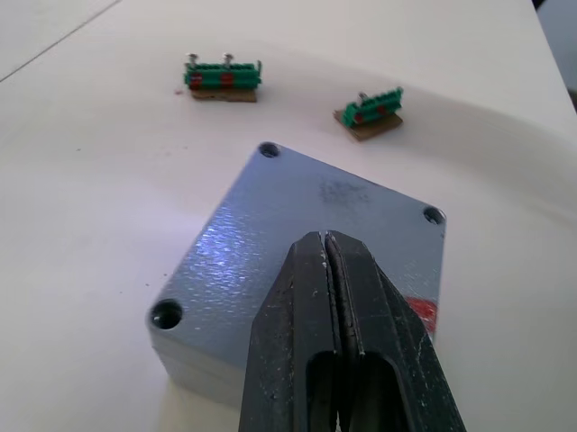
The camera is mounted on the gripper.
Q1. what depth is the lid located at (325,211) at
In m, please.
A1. About 0.118 m from the camera.

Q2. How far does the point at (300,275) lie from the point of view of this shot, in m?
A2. Depth: 0.074 m.

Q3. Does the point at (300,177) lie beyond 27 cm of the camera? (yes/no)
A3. No

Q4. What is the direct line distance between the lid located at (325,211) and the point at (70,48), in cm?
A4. It comes to 22.7 cm.

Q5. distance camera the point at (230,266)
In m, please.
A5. The depth is 0.100 m.

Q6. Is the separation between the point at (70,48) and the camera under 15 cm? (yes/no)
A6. No

